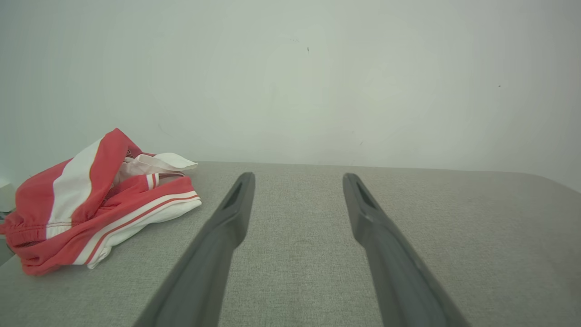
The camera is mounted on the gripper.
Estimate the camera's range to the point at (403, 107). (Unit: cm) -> Looks like 63 cm.
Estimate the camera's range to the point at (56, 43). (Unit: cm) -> Looks like 53 cm.
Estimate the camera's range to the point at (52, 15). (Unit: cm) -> Looks like 50 cm.
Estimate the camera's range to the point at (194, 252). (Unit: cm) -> Looks like 7 cm.
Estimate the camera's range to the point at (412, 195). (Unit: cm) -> Looks like 39 cm.
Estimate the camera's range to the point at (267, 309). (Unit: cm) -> Looks like 21 cm.
